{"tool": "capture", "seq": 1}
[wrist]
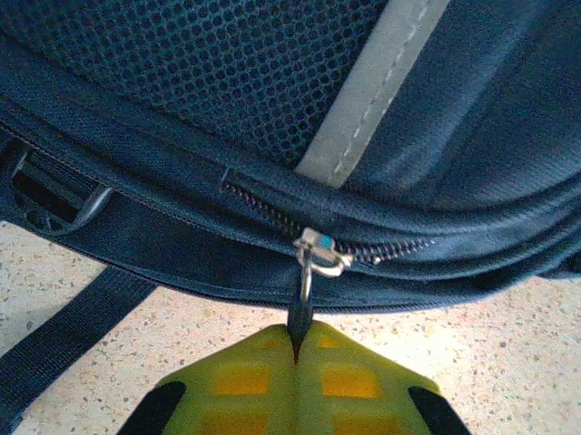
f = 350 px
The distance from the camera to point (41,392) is 178 millimetres.
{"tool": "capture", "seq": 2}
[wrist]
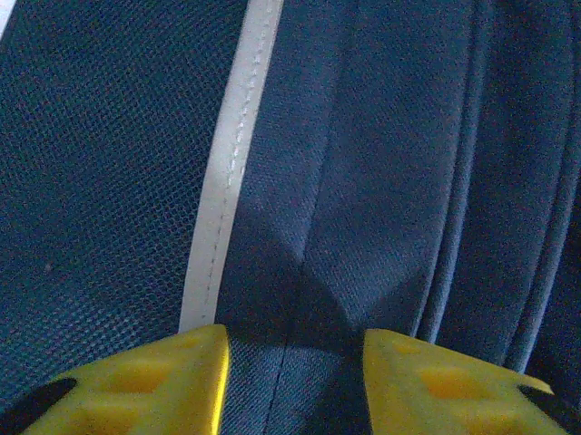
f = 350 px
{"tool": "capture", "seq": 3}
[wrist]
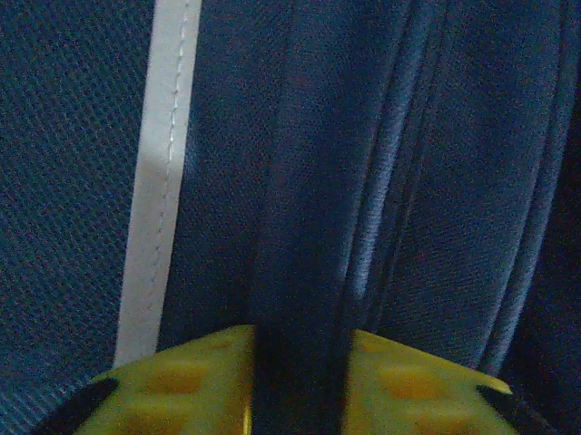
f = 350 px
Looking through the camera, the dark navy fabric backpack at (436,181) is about 102 millimetres away.
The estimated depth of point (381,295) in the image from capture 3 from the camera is 102 millimetres.
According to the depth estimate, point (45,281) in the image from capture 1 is 175 millimetres from the camera.
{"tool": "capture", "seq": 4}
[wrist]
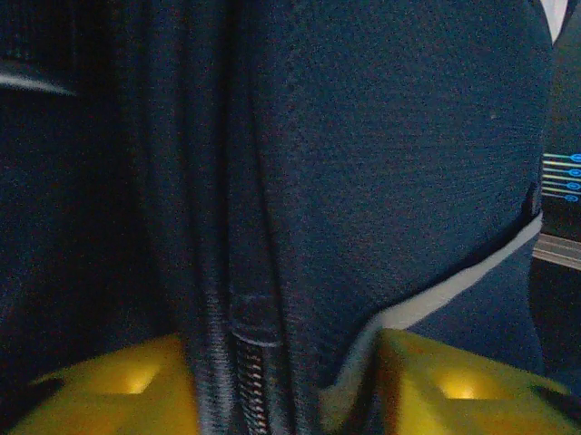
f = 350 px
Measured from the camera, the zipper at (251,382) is 73 millimetres away.
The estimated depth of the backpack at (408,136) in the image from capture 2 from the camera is 101 millimetres.
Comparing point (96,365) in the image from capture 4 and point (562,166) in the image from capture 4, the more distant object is point (562,166) in the image from capture 4.
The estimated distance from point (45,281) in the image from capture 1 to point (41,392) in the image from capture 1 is 57 millimetres.
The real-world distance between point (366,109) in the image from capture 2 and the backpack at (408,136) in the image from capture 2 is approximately 14 millimetres.
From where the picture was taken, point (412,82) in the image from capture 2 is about 99 millimetres away.
